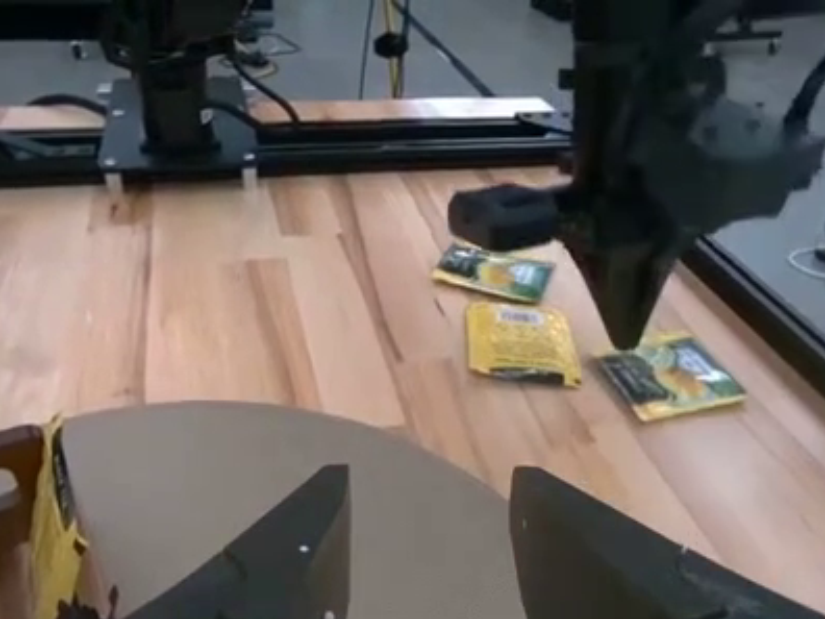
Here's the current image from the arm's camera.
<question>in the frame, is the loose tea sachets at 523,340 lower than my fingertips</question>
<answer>No.</answer>
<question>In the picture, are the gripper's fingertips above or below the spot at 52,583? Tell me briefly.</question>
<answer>The gripper's fingertips appear above the spot at 52,583 in the picture.</answer>
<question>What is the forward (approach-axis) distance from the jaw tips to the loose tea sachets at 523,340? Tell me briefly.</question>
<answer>Still 301 mm.</answer>
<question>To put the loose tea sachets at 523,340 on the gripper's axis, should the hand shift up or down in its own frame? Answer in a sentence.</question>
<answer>Shift down.</answer>
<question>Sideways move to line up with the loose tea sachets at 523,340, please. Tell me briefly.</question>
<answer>80 mm to the right, roughly.</answer>
